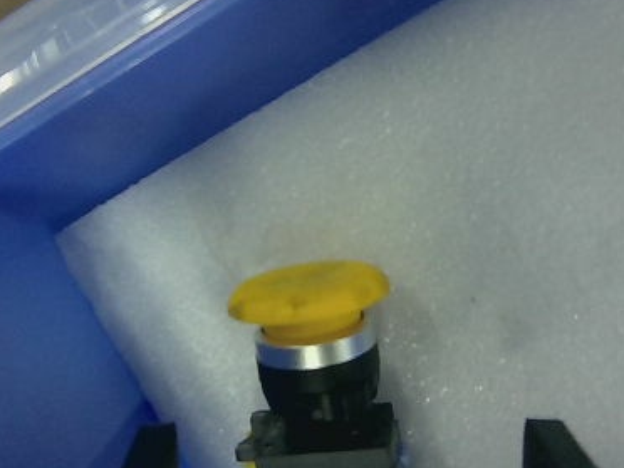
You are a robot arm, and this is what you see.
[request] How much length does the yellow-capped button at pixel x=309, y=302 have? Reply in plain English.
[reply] around 3.8 cm
